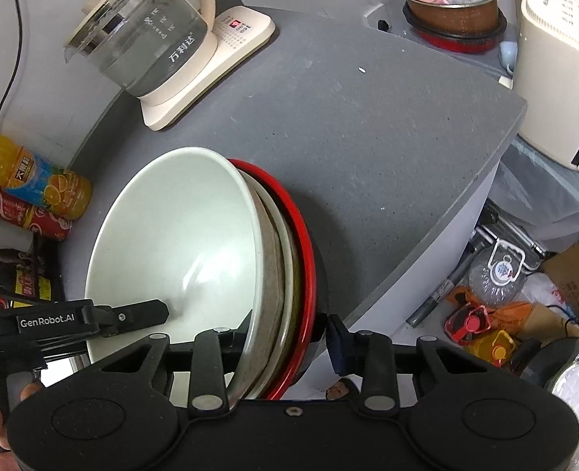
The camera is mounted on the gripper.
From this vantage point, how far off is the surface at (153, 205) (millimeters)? ~171mm
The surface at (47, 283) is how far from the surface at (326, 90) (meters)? ~0.518m
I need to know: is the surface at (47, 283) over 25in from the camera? no
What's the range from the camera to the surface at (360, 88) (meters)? ~0.227m
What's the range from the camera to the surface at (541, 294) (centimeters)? ~50.9cm
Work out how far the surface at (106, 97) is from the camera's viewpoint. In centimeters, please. ~40.1cm
